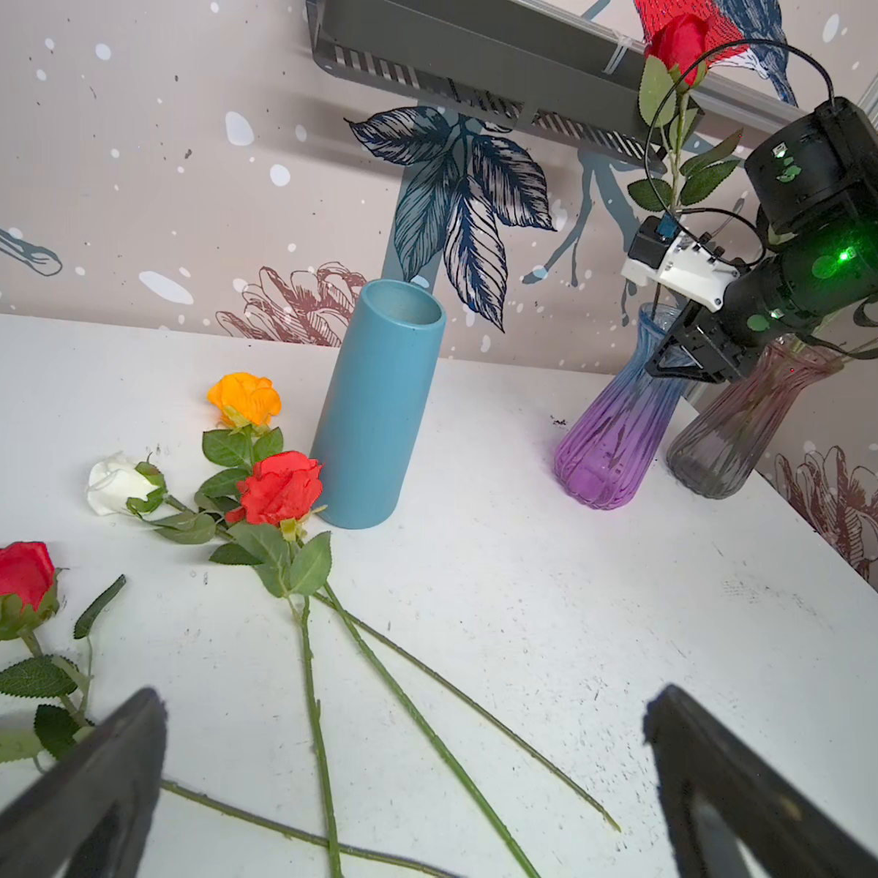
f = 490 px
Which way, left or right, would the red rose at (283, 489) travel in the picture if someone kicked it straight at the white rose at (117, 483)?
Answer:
left
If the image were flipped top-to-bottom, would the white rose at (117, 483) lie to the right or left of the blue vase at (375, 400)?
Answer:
left
